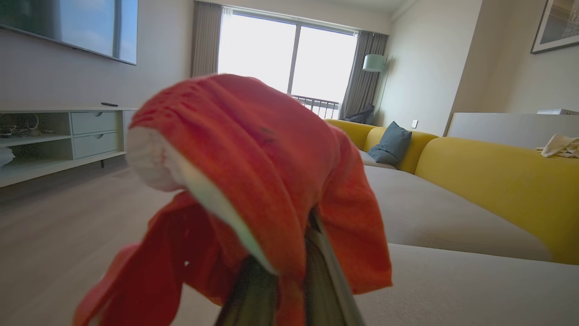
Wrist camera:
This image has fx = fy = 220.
Query: Okay, pixel [365, 88] versus pixel [467, 13]: which one's closer to the camera? Tell me briefly.
Result: That's pixel [467, 13].
Query: How far from the camera would you say pixel [83, 251] is? Tell me briefly.
Result: Looks like 0.86 meters.
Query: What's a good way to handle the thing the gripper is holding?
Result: Keep a gentle but steady pinch on the fabric and move slowly so it doesn't slip or snag.
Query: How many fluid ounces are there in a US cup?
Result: 8 fluid ounces
Query: Measured from the camera, is pixel [494, 34] farther than pixel [381, 111]? (yes/no)
Result: no
Query: distance camera the seat seen at [452, 289]
Tell me briefly.
Result: The depth is 0.41 meters.
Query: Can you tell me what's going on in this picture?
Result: A gripper is holding up a piece of red cloth in a bright living room with a yellow and grey sofa, a TV on the wall and a large window.
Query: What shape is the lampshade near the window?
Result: Like a short cylinder, or drum
